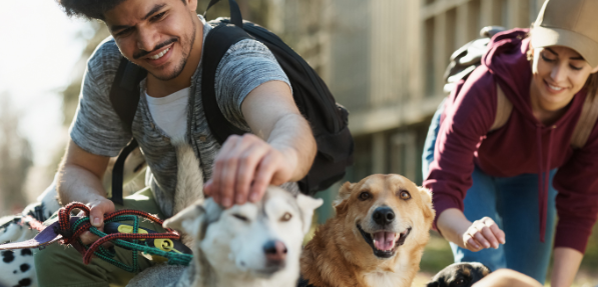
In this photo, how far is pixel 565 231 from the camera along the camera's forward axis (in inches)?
142

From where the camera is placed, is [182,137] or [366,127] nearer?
[182,137]

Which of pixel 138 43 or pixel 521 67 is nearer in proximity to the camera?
pixel 138 43

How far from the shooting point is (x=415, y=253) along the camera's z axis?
3226mm

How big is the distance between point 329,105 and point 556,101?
1406mm

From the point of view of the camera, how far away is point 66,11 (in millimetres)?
2847

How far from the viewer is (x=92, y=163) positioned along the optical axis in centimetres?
332

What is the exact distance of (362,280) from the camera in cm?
299

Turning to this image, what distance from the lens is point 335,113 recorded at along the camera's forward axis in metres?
3.09

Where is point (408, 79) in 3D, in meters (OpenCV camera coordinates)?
(4.20, -2.46, 21.55)

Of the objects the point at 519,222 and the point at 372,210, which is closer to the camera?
the point at 372,210

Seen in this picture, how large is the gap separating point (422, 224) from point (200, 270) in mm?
1833

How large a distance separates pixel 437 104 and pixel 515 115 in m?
16.5

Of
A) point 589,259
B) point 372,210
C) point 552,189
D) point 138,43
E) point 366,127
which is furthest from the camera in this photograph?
point 366,127

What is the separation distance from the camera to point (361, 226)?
3163mm

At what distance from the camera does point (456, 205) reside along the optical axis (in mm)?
3194

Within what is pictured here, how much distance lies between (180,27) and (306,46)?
47.8 feet

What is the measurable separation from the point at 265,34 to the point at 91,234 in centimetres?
141

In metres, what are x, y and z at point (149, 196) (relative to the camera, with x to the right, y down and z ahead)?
(-0.91, 0.33, 3.48)

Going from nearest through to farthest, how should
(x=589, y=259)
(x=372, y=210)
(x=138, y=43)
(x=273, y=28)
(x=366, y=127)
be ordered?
(x=138, y=43) < (x=372, y=210) < (x=589, y=259) < (x=273, y=28) < (x=366, y=127)

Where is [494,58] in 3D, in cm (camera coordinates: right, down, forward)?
(125, -54, 357)

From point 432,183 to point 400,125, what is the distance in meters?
19.2

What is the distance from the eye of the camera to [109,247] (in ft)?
9.07
